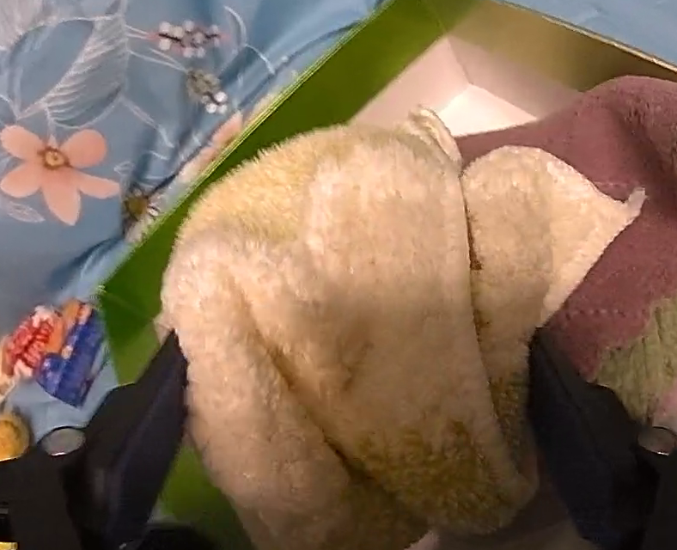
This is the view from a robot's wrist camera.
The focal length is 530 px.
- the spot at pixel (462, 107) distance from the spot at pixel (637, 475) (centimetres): 20.9
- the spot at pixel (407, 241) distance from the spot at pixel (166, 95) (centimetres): 28.4
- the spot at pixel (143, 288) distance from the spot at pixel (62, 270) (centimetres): 21.8
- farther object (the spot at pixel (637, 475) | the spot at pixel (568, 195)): spot at pixel (568, 195)
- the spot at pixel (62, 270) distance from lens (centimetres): 39.1
